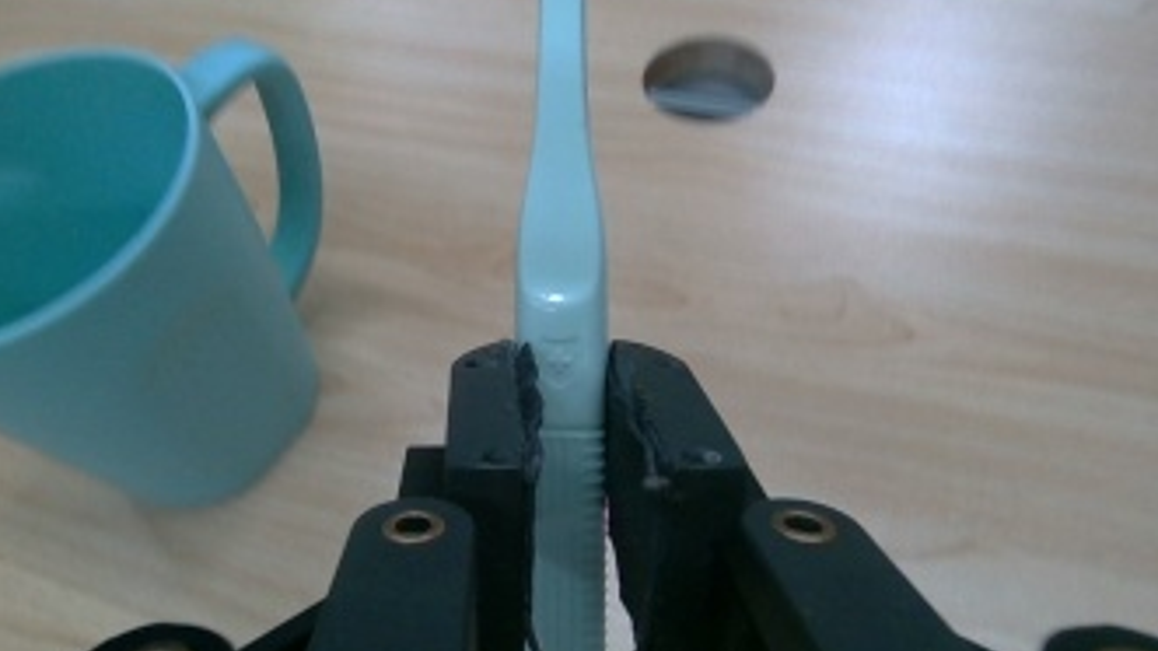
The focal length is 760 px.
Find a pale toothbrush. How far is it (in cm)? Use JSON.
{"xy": [561, 246], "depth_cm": 9.6}
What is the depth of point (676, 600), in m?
0.079
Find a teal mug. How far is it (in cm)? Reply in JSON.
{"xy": [43, 267], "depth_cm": 20.9}
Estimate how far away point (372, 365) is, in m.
0.243
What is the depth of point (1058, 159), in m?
0.251
